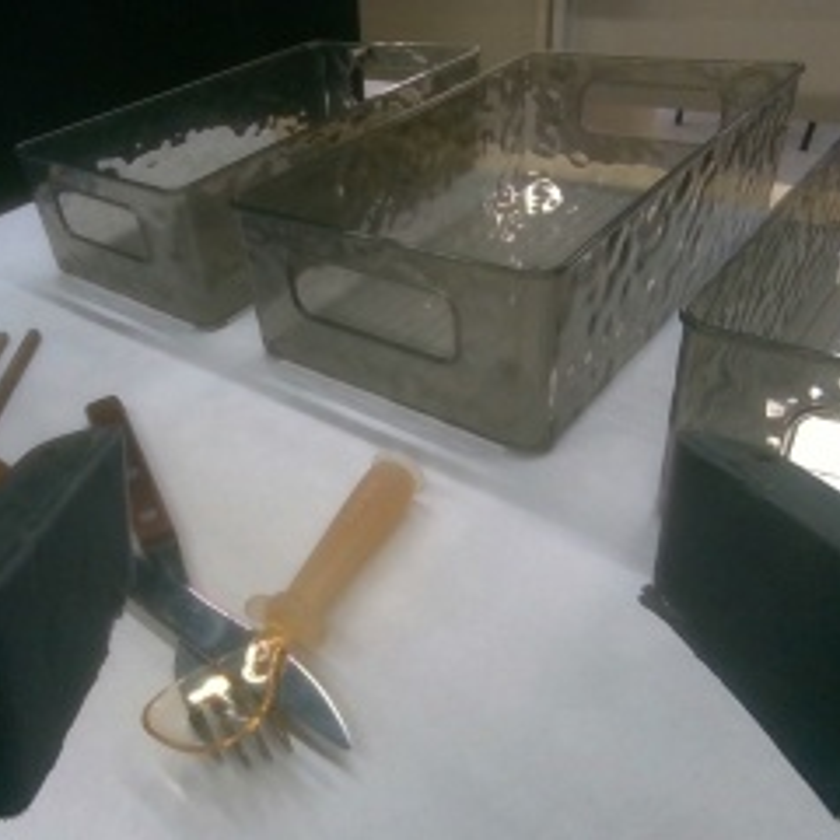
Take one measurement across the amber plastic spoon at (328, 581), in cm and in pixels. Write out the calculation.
Real size ≈ 11.9 cm
Edges: (173, 748), (419, 484)
Apparent size = √((419 − 173)² + (748 − 484)²) = 361 px
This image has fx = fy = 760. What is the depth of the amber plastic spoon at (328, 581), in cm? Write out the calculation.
Distance from the camera = focal length × real size ÷ apparent size = 760 × 11.9 ÷ 361 = 25.1 cm
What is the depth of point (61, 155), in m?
0.450
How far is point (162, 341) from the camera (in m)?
0.391
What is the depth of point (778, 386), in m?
0.199
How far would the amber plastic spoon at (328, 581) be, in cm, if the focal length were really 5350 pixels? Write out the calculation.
Distance from the camera = focal length × real size ÷ apparent size = 5350 × 11.9 ÷ 361 = 176.4 cm
